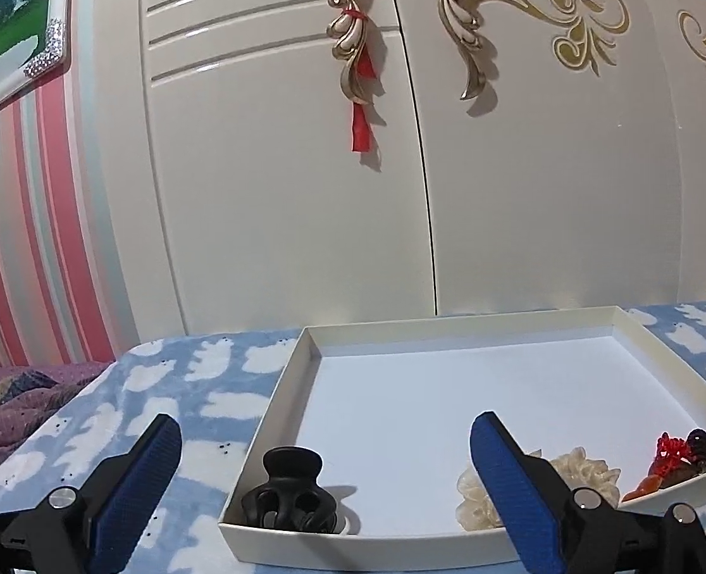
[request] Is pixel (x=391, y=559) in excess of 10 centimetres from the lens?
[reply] Yep
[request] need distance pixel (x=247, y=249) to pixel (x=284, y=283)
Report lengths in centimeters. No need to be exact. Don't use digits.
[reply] Six centimetres
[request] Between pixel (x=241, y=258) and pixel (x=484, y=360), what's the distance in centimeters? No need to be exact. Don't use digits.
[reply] Twenty-nine centimetres
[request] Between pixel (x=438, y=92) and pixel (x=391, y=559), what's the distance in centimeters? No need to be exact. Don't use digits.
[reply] Forty-two centimetres
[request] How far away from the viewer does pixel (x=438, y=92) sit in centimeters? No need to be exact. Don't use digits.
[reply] Thirty-eight centimetres
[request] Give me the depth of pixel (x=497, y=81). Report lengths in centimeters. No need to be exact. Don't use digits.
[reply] Thirty-seven centimetres
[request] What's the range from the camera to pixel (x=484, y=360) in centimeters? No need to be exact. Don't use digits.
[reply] Thirty-four centimetres
